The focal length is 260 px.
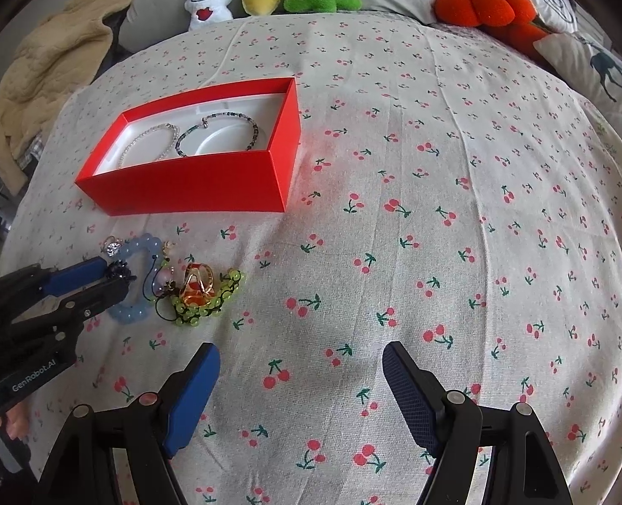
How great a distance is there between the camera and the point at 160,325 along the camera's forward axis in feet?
0.47

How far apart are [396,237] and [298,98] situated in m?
0.17

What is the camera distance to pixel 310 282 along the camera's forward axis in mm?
146

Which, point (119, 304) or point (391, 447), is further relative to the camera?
point (119, 304)

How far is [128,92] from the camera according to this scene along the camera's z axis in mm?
311

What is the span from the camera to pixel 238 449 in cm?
10.1

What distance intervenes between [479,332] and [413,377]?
76 millimetres

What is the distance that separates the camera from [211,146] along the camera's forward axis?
0.17 m

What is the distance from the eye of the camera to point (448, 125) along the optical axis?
0.20 meters

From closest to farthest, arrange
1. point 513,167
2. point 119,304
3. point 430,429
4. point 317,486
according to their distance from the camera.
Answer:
point 430,429
point 317,486
point 119,304
point 513,167

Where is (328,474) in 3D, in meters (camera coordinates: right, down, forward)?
(0.010, 0.107, 0.092)

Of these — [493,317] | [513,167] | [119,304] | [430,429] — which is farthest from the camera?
[513,167]

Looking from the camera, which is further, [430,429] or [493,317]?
[493,317]

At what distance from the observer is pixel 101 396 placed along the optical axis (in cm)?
11.4

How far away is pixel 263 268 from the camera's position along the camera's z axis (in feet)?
0.51

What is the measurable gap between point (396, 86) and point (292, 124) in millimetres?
164

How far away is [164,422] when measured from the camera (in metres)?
0.06

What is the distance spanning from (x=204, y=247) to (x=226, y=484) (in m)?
0.15

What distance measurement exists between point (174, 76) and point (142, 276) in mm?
343

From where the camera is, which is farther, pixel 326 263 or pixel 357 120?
pixel 357 120

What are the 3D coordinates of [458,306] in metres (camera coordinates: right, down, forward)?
(0.088, 0.030, 0.134)

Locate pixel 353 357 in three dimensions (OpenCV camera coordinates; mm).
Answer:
(22, 54, 127)

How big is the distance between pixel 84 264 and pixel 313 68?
0.31 metres
